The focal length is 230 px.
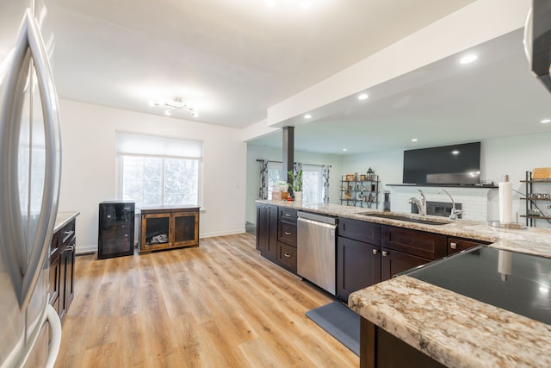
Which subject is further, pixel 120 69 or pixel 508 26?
pixel 120 69

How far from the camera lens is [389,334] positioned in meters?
0.56

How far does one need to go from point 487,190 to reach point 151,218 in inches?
288

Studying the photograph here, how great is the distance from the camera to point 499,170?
534cm

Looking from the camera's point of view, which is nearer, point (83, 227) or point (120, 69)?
point (120, 69)

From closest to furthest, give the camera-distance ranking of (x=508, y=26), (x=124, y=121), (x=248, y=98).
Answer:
(x=508, y=26), (x=248, y=98), (x=124, y=121)

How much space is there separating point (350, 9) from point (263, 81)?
4.70 ft

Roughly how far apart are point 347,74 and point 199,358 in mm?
2962

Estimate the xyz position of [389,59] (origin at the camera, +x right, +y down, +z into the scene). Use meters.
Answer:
(1.07, -1.17, 2.16)

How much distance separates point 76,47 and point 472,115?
5511mm

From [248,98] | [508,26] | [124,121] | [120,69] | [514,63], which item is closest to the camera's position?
[508,26]

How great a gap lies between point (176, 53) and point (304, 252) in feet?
8.66

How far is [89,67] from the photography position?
8.91ft

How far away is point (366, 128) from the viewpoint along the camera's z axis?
4.88 m

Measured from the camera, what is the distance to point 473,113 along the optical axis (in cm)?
374

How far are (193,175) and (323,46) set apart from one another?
150 inches

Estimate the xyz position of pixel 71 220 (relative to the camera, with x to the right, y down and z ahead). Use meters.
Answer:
(-1.83, 0.32, 2.06)

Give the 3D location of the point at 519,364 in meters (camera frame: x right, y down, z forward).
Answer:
(0.40, 0.29, 0.37)

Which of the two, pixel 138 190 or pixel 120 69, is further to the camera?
pixel 138 190

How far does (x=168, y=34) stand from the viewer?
2092 mm

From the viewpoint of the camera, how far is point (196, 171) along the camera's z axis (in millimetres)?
5074

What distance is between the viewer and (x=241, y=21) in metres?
1.90

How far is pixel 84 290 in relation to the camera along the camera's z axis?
2.58 metres
